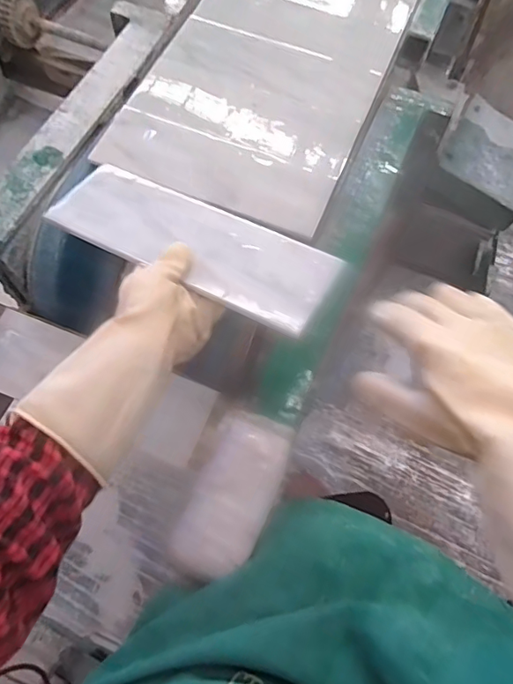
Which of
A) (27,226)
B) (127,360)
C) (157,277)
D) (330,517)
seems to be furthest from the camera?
(27,226)

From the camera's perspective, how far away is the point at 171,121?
2.189 feet

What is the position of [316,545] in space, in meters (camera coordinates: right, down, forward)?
(0.062, 0.209, 0.526)

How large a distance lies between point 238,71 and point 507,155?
2.578 feet

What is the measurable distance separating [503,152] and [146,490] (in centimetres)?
115.0

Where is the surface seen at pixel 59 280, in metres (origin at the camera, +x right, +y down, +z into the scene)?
(-0.246, -0.077, 0.638)

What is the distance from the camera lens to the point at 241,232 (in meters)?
0.514

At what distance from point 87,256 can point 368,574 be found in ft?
1.594

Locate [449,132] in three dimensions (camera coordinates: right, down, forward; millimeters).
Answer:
(445, -482, 1176)

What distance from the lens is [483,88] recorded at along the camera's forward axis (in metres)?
1.338

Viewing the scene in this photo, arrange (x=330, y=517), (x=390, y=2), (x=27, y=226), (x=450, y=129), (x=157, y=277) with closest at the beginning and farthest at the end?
(x=157, y=277), (x=330, y=517), (x=27, y=226), (x=390, y=2), (x=450, y=129)

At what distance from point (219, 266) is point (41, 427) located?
0.762 feet

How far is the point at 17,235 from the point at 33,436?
401mm

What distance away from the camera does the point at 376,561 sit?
21.39 inches

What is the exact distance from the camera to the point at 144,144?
0.658 m

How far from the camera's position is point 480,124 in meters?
1.201

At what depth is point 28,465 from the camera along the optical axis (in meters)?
0.334

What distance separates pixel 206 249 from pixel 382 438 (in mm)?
875

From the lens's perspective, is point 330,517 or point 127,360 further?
point 330,517

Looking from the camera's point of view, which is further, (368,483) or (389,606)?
(368,483)

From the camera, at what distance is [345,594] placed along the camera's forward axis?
514 mm

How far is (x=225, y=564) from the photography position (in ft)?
1.584

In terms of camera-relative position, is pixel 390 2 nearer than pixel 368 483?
Yes
